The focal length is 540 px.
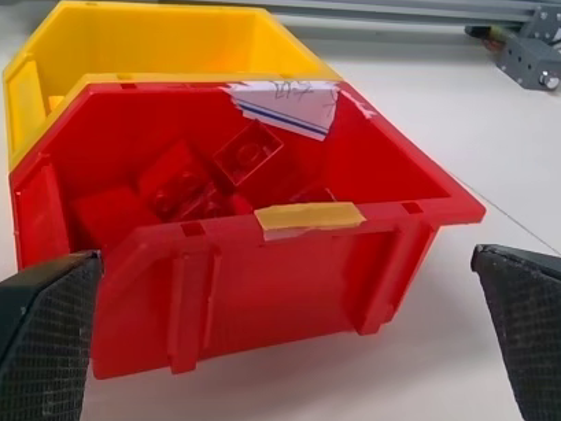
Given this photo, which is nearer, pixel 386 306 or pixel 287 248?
pixel 287 248

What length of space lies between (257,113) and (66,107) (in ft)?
0.305

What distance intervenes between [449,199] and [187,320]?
0.115m

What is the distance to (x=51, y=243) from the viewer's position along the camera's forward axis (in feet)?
0.669

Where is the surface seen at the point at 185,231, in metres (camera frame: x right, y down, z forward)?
(-0.031, 0.007, 0.177)

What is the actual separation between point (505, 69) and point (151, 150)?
48.4 cm

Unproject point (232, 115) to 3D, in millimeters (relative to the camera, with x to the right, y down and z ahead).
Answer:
(-24, -48, 275)

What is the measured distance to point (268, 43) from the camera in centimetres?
38.0

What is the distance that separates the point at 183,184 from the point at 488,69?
1.565 feet

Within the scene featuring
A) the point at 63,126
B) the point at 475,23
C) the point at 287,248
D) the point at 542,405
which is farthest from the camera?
the point at 475,23

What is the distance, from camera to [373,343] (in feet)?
0.793

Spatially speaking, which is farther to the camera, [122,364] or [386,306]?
[386,306]

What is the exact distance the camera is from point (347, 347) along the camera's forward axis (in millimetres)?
238

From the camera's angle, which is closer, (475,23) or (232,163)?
(232,163)

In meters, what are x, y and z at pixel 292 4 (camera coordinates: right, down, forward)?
(0.011, -0.196, 0.529)

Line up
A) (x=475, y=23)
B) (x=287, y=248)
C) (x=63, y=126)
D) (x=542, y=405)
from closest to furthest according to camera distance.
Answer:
(x=542, y=405)
(x=287, y=248)
(x=63, y=126)
(x=475, y=23)

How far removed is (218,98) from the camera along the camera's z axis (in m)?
0.267

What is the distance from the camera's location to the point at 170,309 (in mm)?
190

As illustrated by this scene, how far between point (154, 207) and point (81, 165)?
0.041 metres

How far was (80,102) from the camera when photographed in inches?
9.37

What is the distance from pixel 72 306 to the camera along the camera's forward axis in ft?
0.264

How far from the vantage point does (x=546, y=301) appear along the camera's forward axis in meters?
0.084
